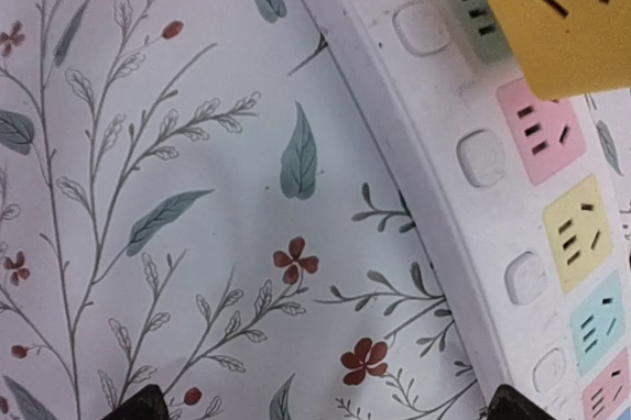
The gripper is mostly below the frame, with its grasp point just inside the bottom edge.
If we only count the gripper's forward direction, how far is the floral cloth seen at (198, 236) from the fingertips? Around 4.1cm
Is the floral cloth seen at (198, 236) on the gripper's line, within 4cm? Nope
